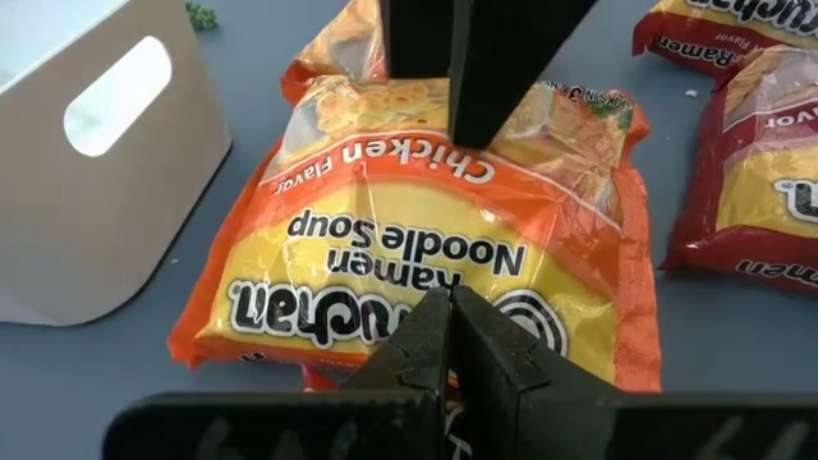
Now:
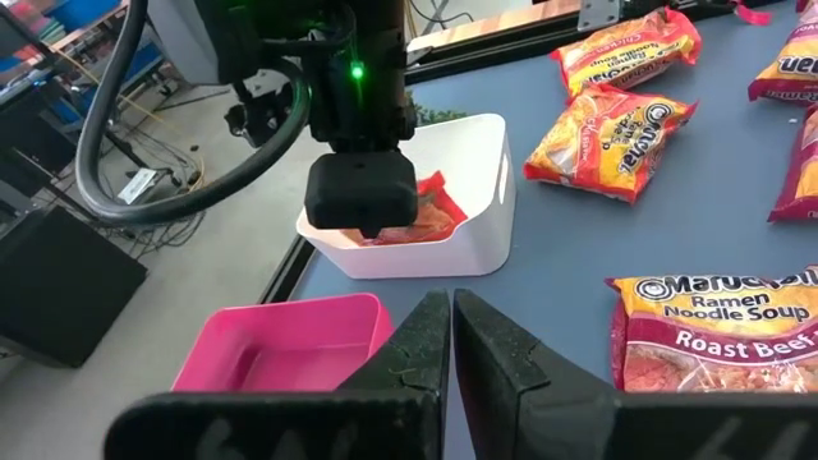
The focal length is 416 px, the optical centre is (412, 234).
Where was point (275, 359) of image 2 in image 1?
out of view
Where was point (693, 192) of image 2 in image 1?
hidden
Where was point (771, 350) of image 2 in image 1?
out of view
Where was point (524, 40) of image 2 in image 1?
out of view
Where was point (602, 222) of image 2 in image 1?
hidden
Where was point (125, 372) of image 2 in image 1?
out of view
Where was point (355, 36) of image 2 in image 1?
moved
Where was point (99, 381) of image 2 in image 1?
out of view
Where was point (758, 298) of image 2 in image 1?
out of view
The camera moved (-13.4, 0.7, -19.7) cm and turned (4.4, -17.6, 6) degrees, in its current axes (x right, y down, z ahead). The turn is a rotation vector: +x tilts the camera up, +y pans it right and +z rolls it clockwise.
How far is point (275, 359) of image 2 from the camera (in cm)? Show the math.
Match in image 1: out of view, so can't triangulate
Depth by eye: about 40.3 cm
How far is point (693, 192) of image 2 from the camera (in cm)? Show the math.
Match in image 1: hidden, so can't triangulate
Depth by eye: about 34.2 cm
